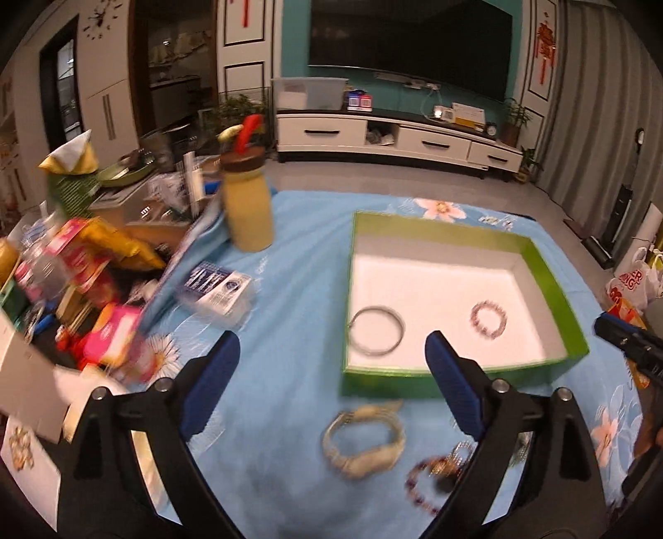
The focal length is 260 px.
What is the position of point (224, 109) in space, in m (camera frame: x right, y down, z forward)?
(-0.764, -1.100, 1.465)

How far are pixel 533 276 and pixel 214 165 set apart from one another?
0.53 metres

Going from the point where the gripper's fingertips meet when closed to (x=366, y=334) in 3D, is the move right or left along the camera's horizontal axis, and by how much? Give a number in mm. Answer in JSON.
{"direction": "right", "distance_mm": 39}

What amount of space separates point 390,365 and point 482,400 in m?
0.19

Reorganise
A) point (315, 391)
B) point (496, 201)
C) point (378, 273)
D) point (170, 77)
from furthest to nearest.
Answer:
point (170, 77) → point (496, 201) → point (378, 273) → point (315, 391)

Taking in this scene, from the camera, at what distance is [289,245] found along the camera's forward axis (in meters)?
0.37

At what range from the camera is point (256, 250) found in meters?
0.36

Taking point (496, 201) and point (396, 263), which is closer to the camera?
point (396, 263)

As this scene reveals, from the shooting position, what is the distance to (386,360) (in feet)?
0.80

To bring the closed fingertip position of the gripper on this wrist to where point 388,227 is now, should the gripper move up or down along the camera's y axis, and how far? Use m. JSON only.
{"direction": "up", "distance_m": 0.080}

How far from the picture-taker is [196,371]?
7.4 cm

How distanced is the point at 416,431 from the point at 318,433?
0.295 feet

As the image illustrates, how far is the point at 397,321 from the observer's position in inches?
10.95

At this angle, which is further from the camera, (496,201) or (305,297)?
(496,201)

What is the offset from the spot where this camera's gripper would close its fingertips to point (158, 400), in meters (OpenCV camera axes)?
(-0.054, 0.008, -0.073)

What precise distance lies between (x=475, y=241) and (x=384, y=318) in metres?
0.17

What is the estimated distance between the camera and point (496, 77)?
1365 millimetres

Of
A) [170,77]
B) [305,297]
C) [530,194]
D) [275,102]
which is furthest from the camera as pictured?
[170,77]

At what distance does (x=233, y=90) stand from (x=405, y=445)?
2192 millimetres

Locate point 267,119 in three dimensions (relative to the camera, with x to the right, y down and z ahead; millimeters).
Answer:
(-465, -1055, 1621)

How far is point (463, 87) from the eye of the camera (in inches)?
58.69

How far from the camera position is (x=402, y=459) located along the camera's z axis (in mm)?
168

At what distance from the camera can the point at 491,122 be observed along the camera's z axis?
165.9 centimetres

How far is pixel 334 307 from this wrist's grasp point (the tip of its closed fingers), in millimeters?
162

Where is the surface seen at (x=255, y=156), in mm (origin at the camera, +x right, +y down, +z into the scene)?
(-93, -130, 283)

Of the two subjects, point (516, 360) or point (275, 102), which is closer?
point (516, 360)

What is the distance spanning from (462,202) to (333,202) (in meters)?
1.40
